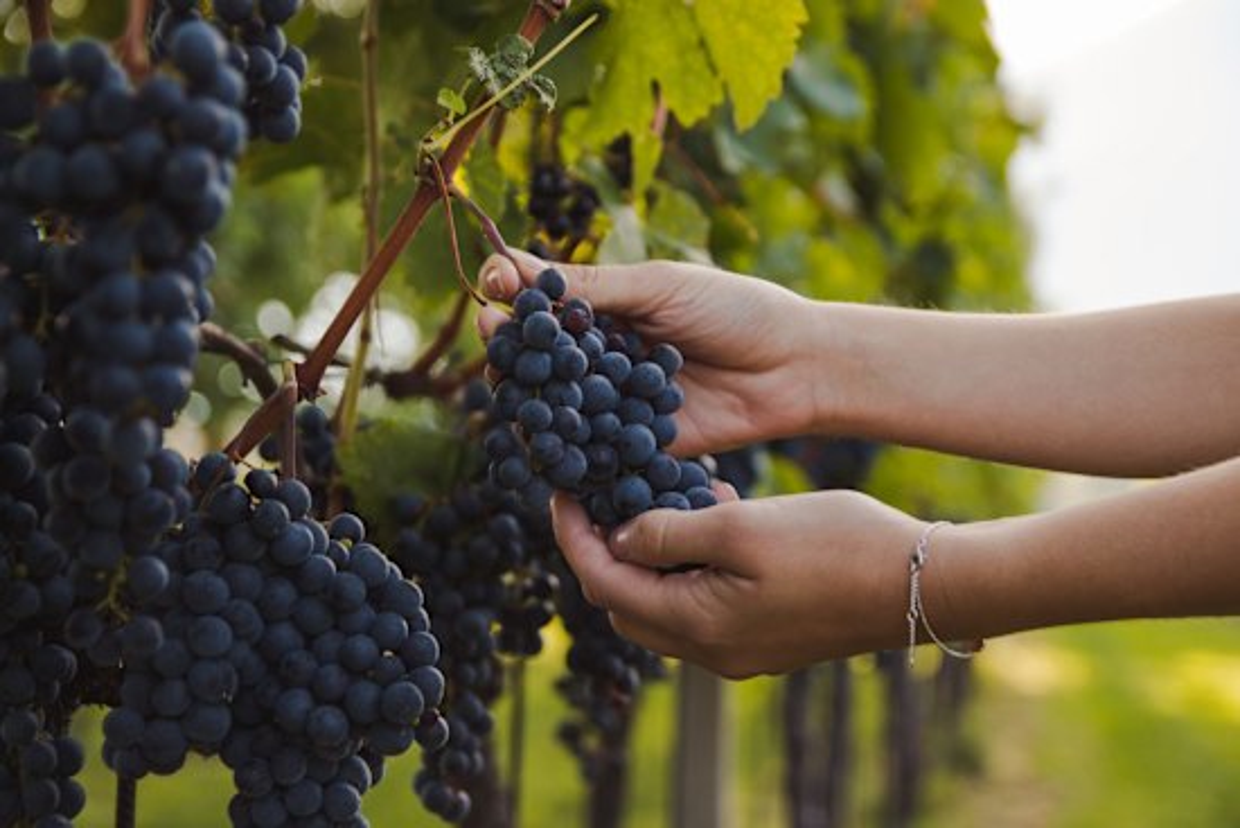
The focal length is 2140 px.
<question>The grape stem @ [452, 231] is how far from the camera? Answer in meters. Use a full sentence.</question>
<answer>Measured from the camera, the grape stem @ [452, 231] is 0.878 m away.</answer>
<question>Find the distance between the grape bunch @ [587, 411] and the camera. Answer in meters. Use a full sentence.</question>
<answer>The estimated depth of the grape bunch @ [587, 411] from the camera is 0.891 m.</answer>
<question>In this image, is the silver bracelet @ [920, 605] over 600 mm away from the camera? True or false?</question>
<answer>True</answer>
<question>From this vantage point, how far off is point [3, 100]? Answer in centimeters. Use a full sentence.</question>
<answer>The depth of point [3, 100] is 71.7 cm.</answer>
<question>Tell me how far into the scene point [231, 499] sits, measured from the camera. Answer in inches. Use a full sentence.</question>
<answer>The distance between the lens and point [231, 499] is 31.6 in.</answer>
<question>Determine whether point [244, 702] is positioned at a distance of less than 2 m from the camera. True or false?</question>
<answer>True</answer>
